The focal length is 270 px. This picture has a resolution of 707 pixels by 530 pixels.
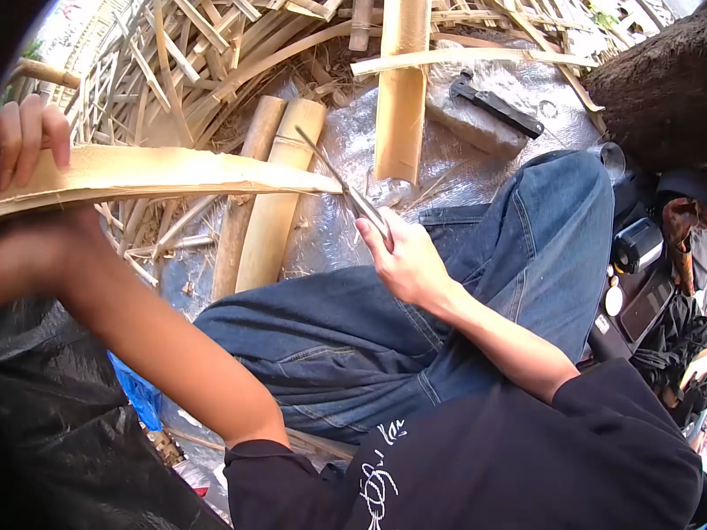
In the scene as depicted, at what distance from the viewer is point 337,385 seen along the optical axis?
0.338 meters

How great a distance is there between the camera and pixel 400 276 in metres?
0.299

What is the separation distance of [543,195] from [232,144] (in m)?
0.659

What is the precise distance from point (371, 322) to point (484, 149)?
1.153 ft

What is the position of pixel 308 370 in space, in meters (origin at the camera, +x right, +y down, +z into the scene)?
(-0.059, 0.132, 0.320)

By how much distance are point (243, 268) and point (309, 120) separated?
0.295m

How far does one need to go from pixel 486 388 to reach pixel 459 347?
7.4 centimetres

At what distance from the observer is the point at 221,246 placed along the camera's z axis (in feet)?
1.642

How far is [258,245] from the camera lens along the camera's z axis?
18.50 inches

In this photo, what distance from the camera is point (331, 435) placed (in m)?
0.369

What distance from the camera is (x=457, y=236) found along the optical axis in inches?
17.68

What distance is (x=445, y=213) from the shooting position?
443mm

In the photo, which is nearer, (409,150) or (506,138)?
(506,138)

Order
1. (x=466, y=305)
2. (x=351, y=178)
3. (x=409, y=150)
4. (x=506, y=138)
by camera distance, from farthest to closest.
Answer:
(x=351, y=178)
(x=409, y=150)
(x=506, y=138)
(x=466, y=305)

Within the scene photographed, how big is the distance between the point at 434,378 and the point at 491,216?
0.809ft

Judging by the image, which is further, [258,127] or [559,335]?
[258,127]

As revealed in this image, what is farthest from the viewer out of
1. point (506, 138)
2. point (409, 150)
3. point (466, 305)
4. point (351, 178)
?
point (351, 178)

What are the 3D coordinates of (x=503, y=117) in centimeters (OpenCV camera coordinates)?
(22.5, -23.0, 32.7)

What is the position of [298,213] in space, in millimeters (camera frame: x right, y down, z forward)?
(-110, -102, 523)

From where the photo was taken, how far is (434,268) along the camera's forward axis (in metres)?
0.309

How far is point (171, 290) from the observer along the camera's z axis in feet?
2.134

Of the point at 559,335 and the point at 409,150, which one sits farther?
the point at 409,150

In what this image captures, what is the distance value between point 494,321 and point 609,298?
0.319 m
